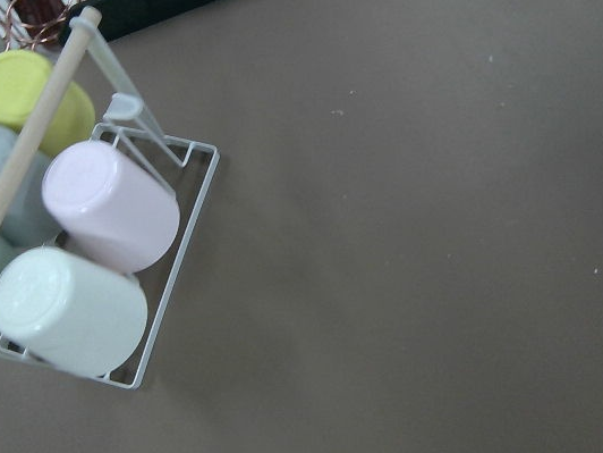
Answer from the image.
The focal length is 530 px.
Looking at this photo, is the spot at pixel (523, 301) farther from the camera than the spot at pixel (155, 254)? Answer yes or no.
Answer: yes
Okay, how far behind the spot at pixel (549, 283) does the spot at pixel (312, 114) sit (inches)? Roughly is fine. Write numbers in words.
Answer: three inches
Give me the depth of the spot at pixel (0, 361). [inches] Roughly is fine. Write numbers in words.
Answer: eighteen inches
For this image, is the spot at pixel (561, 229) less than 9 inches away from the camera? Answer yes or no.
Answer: no
